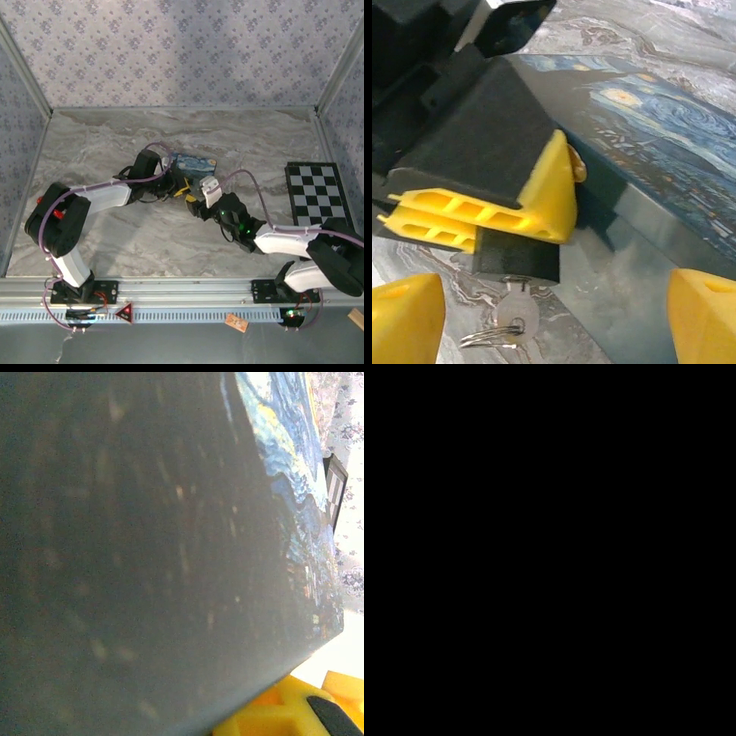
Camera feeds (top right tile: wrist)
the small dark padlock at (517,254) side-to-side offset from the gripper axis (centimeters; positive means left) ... +1.3
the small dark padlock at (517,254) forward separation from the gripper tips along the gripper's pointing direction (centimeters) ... 3.2
